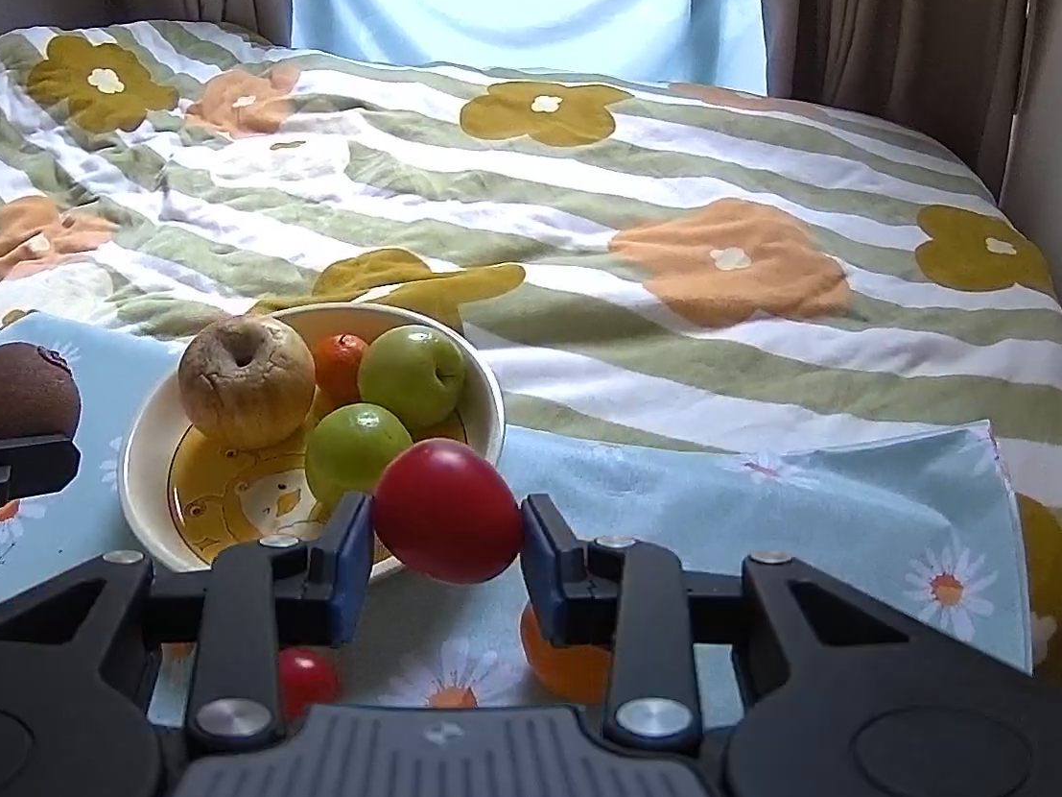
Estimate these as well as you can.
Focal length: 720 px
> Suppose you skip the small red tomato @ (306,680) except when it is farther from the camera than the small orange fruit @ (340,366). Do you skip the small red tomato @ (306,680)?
yes
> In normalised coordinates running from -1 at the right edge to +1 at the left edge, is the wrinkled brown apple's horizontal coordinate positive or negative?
positive
